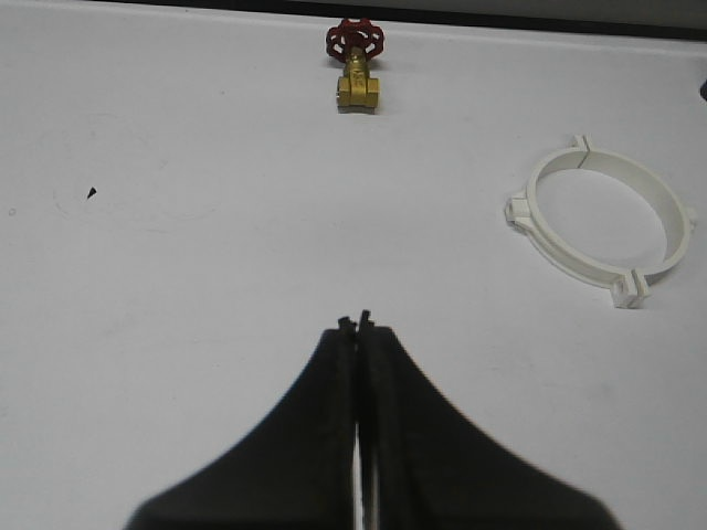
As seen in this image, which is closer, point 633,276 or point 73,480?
point 73,480

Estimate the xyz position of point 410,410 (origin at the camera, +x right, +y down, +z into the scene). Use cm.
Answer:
(0.9, 2.6, 8.4)

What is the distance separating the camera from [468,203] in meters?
0.42

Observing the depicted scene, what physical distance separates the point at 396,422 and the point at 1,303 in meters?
0.34

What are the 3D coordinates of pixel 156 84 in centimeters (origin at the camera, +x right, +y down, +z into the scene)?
(-16.8, -13.2, 46.2)

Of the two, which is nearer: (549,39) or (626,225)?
(626,225)

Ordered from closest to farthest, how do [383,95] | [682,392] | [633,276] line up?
[682,392] → [633,276] → [383,95]

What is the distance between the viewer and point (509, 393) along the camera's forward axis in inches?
13.46

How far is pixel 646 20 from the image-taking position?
57.1 centimetres

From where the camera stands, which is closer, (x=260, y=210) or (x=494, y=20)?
(x=260, y=210)

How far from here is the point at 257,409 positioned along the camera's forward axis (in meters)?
0.32

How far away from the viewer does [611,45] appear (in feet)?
1.85

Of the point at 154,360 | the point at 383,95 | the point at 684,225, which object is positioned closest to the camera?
the point at 154,360

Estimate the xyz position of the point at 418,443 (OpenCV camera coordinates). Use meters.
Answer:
(0.009, 0.028, 0.074)

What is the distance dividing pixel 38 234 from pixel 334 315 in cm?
20.7

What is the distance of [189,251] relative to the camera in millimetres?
375

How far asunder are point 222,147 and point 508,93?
0.27 m

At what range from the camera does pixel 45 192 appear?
0.39 m

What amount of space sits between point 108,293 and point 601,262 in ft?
1.14

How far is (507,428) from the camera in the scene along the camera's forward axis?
1.080 feet

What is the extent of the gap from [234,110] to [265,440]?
413mm

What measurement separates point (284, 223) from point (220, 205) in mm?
49

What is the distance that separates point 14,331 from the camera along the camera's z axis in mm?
330
